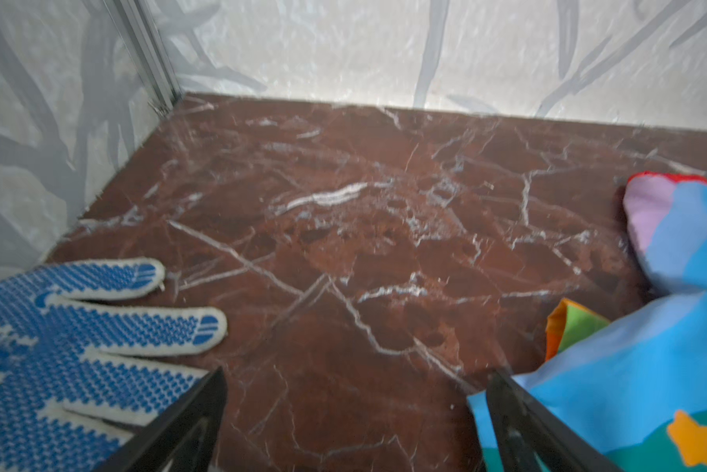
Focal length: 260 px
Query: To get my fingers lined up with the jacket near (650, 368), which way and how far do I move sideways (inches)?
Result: 6.4in to the right, more or less.
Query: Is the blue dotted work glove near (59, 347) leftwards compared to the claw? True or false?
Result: True
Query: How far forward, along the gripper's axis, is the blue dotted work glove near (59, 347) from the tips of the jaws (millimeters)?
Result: Looks like 57mm.
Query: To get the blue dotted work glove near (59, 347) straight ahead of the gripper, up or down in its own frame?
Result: Move the gripper down.
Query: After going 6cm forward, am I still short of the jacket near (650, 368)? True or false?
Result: False
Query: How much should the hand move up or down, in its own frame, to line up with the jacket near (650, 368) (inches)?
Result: The gripper should go 1.4in down.
